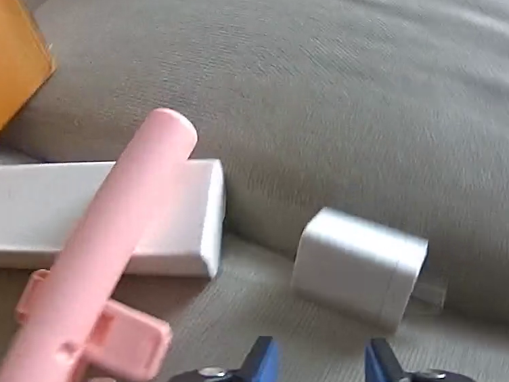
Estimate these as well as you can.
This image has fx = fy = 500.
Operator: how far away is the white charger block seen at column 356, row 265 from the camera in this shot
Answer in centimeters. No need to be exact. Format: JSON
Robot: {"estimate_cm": 19}
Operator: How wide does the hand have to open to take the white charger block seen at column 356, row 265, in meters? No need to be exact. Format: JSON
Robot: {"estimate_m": 0.05}
